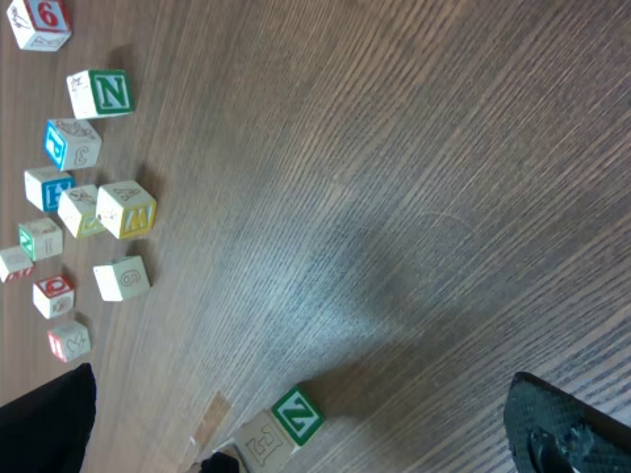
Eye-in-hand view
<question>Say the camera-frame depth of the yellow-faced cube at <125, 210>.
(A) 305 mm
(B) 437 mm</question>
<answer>(A) 305 mm</answer>
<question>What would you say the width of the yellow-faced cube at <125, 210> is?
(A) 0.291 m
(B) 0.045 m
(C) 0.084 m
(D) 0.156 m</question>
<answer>(B) 0.045 m</answer>
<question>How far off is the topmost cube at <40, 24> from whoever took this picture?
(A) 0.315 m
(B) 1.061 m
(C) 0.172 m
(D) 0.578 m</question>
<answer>(A) 0.315 m</answer>
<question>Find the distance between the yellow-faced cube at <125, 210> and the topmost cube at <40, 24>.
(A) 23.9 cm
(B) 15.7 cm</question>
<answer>(B) 15.7 cm</answer>
